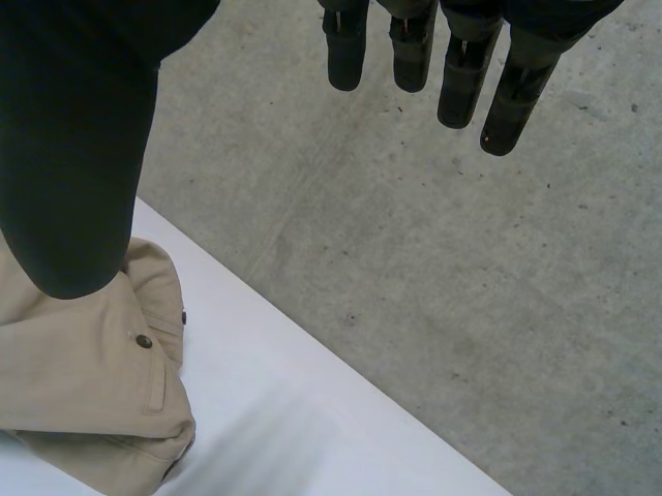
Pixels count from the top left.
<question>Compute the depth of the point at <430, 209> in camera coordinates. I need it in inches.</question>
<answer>27.0</answer>
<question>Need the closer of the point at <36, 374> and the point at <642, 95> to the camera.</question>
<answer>point at <36, 374></answer>
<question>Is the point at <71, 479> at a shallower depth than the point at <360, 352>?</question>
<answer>yes</answer>
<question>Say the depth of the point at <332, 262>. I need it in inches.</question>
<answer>29.5</answer>
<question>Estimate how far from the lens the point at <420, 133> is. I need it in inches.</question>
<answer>26.8</answer>
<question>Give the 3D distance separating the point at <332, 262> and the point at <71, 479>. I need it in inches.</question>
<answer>19.0</answer>
